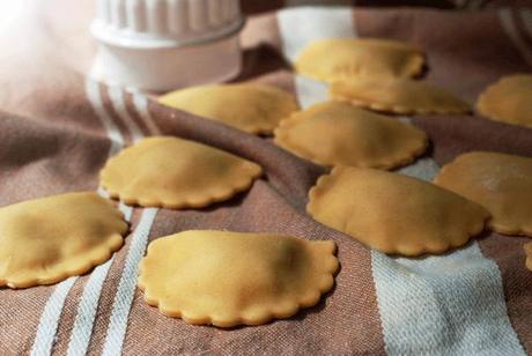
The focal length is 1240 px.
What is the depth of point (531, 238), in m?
0.51
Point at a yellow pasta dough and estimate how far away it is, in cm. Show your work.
Position in the image: (236, 276)
Opposite edges: (139, 279), (333, 274)
Span in the image = √((333 - 139)² + (279 - 274)²) = 194 px
Real span ≈ 7.4 cm
Distance = focal length × real span / span in the image = 1240 × 7.4 / 194 = 47.3 cm
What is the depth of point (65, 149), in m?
0.58
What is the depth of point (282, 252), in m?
0.48
